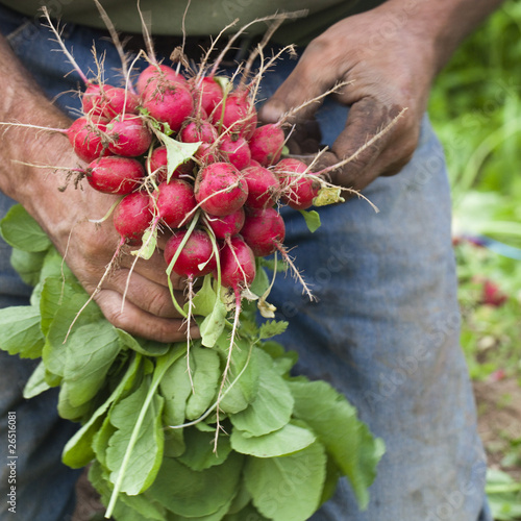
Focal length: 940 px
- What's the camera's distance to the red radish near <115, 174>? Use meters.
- 0.466 m
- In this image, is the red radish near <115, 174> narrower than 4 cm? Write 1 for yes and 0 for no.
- 1
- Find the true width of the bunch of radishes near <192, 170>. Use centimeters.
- 13.0 cm
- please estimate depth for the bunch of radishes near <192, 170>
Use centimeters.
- 48.2 cm
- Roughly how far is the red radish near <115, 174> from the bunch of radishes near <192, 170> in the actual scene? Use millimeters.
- 40 mm
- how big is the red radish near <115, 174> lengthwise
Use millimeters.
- 28 mm
